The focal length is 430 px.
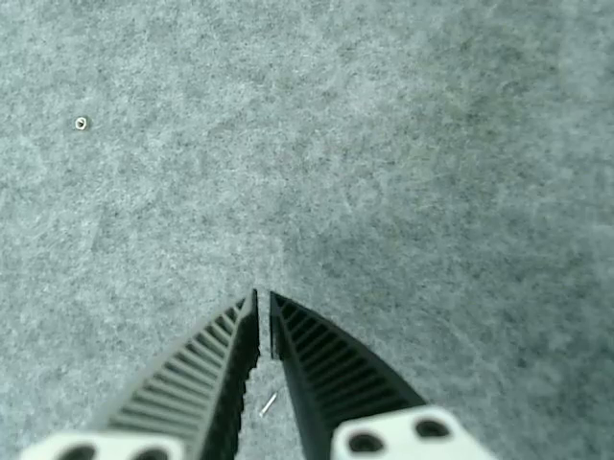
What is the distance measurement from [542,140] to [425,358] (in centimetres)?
8.5

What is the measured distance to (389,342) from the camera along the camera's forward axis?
0.152 metres

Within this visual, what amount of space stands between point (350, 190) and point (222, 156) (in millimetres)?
53

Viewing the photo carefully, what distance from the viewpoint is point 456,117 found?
0.156 m

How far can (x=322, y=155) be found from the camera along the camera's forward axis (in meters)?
0.163

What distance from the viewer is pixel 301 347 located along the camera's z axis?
0.104 metres

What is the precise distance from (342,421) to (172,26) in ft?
0.554

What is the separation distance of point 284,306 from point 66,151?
0.418 feet

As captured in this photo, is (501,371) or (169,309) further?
(169,309)

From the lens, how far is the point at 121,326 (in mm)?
171

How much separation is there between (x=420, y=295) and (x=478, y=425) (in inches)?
1.80

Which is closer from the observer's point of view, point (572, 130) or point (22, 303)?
point (572, 130)

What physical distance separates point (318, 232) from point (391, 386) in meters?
0.080

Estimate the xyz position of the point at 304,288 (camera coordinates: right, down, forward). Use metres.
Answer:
(0.000, 0.021, 0.159)

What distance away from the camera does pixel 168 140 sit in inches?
6.92

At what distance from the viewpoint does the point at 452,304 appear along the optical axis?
14.9cm

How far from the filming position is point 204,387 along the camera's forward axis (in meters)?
0.086

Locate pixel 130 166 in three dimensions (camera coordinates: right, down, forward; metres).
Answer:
(-0.071, -0.026, 0.178)

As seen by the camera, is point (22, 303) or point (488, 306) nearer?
point (488, 306)

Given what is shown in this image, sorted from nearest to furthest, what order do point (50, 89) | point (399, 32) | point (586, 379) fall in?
1. point (586, 379)
2. point (399, 32)
3. point (50, 89)

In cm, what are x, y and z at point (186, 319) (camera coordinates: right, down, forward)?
(-4.5, 3.4, 16.6)

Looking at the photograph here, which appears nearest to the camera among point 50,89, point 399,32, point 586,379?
point 586,379

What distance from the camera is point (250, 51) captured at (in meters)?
0.173
